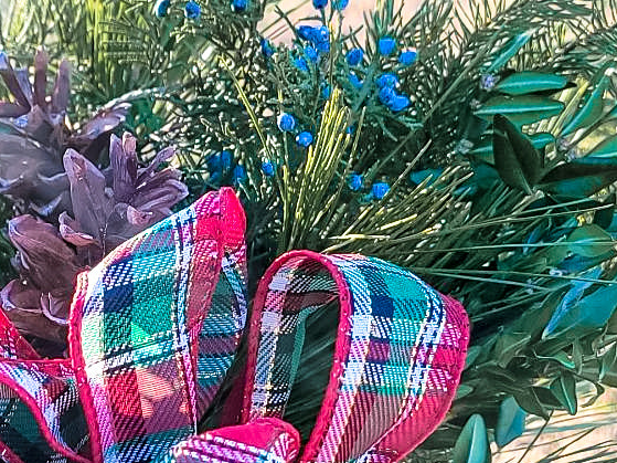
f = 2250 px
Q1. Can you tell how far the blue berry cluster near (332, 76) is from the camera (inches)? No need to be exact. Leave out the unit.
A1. 37

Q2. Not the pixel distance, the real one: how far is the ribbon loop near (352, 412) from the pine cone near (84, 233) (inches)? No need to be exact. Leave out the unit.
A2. 5

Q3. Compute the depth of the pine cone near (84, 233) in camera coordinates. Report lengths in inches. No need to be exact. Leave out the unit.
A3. 36

